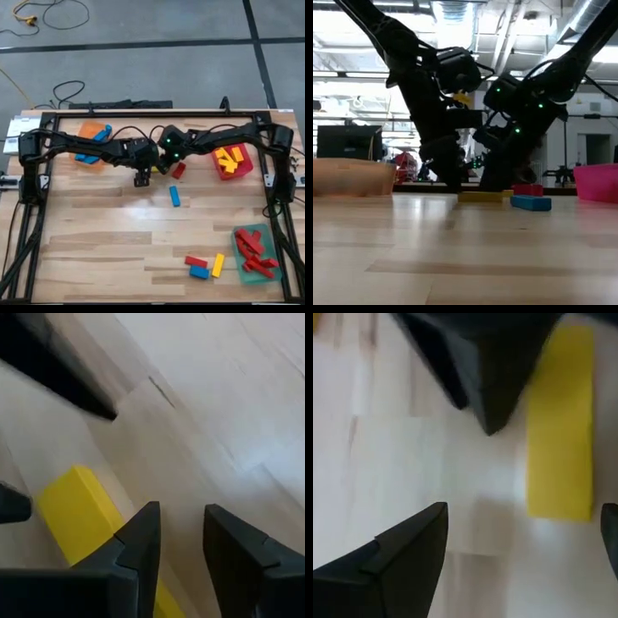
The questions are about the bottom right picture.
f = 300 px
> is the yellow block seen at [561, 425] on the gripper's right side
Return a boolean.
True
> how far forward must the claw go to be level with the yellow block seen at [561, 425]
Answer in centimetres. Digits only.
2.6
